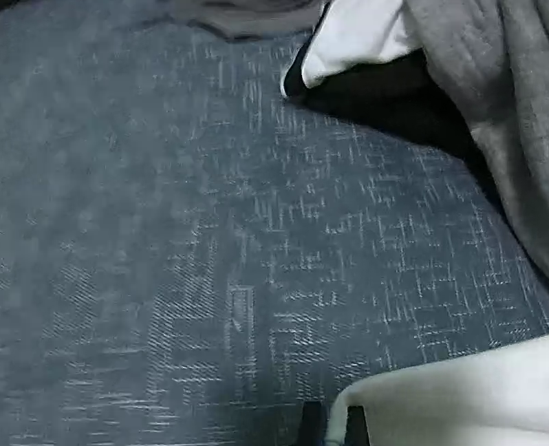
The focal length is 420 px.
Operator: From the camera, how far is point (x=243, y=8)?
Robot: Roughly 12.9 inches
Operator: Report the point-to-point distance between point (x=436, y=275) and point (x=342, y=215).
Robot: Roughly 2.1 inches
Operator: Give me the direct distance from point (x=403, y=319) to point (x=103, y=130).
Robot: Roughly 8.1 inches
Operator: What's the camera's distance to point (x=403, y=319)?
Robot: Roughly 6.7 inches
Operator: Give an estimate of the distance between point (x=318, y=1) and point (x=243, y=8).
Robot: Roughly 2.5 inches
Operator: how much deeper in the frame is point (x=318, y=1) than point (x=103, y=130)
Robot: Roughly 3.3 inches
